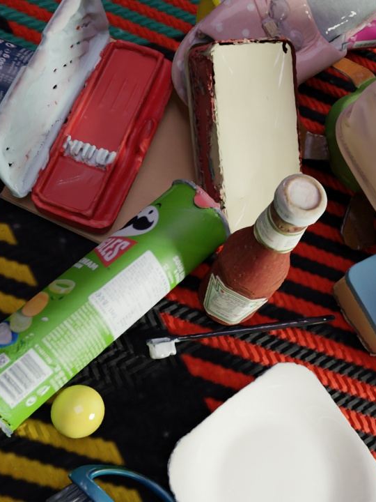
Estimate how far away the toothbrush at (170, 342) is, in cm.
57.7
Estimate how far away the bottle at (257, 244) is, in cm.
50.2
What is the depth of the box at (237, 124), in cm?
57.1
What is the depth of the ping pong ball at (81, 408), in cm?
49.7
